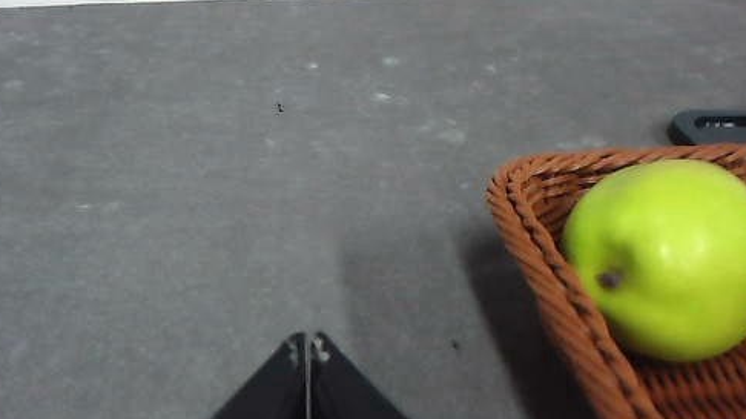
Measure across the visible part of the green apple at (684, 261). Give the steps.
True size ≈ 7.1 cm
Edges: (617, 170), (742, 339)
Size in the image = √((742 − 617)² + (339 − 170)²) = 210 px
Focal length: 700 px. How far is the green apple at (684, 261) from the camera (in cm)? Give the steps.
Depth = focal length × true size ÷ size in the image = 700 × 7.1 ÷ 210 = 23.7 cm
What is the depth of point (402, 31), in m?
0.642
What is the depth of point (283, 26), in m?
0.658
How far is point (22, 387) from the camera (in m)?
0.284
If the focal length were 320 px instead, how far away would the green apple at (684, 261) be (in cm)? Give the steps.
Depth = focal length × true size ÷ size in the image = 320 × 7.1 ÷ 210 = 10.8 cm
